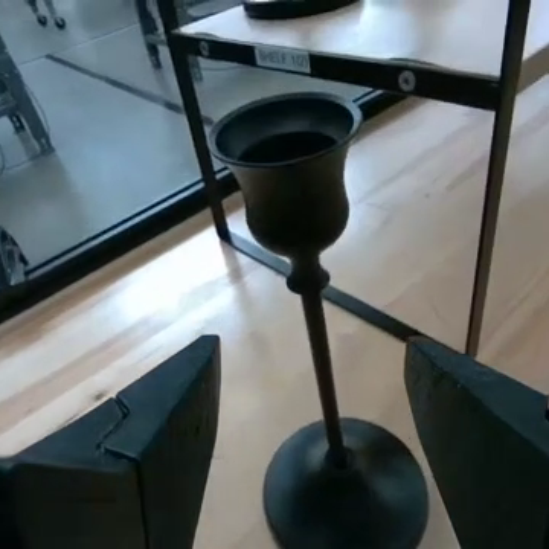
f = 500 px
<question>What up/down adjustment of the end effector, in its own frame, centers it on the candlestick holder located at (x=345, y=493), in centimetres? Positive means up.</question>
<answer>-9.3</answer>
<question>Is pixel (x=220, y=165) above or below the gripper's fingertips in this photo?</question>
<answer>above</answer>
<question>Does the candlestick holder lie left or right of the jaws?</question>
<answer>right</answer>
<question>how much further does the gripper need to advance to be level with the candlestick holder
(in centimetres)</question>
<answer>6.0</answer>
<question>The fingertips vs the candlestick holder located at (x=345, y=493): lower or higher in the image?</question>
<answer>higher</answer>
